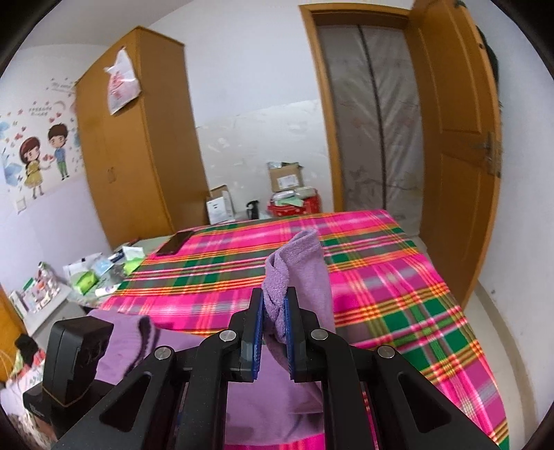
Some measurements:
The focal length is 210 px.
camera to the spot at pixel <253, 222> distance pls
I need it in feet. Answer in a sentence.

The photo places the spot at pixel <253, 222> at a depth of 2.3 feet.

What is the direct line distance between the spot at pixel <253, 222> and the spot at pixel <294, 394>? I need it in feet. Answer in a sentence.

The 3D distance between the spot at pixel <253, 222> and the spot at pixel <294, 394> comes to 1.9 feet.

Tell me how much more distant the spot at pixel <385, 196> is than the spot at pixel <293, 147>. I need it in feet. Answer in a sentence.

The difference in camera distance, the spot at pixel <385, 196> minus the spot at pixel <293, 147>, is 0.9 feet.

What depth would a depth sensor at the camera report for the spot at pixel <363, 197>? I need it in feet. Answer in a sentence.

The camera is separated from the spot at pixel <363, 197> by 5.6 feet.

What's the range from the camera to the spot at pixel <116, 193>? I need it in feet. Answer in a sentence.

The range from the camera to the spot at pixel <116, 193> is 3.7 feet.

